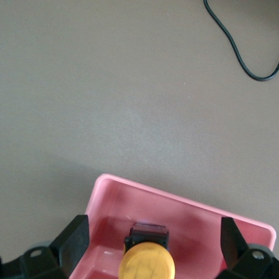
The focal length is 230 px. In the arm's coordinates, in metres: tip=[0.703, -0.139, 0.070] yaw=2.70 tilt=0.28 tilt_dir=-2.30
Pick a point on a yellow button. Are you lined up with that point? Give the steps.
Yellow button: at (145, 268)
Going straight down, the gripper lands at: (155, 207)
Gap right in the image ≈ -0.008 m
Gap up in the image ≈ -0.028 m
Image right, in the arm's axes = (cos(yaw), sin(yaw)) = (cos(2.70), sin(2.70)) = (-0.904, 0.427)
Image up, in the arm's axes = (-sin(yaw), cos(yaw)) = (-0.427, -0.904)
Move = gap right × image right + gap up × image up = -0.008 × (-0.904, 0.427) + (-0.028) × (-0.427, -0.904) = (0.019, 0.022) m
Goal = tip + move = (0.703, -0.139) + (0.019, 0.022) = (0.722, -0.117) m
Length of the move = √(0.019² + 0.022²) = 0.029 m
Lined up (within 0.02 m)? 0.029 ≥ 0.02, so no
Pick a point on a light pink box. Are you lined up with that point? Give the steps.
Light pink box: at (182, 212)
Going straight down, the gripper lands at: (155, 207)
Gap right in the image ≈ 0.028 m
Gap up in the image ≈ -0.006 m
Image right, in the arm's axes = (cos(yaw), sin(yaw)) = (cos(2.70), sin(2.70)) = (-0.904, 0.427)
Image up, in the arm's axes = (-sin(yaw), cos(yaw)) = (-0.427, -0.904)
Move = gap right × image right + gap up × image up = 0.028 × (-0.904, 0.427) + (-0.006) × (-0.427, -0.904) = (-0.023, 0.017) m
Goal = tip + move = (0.703, -0.139) + (-0.023, 0.017) = (0.680, -0.122) m
Length of the move = √((-0.023)² + 0.017²) = 0.029 m
Lined up (within 0.02 m)? 0.029 ≥ 0.02, so no
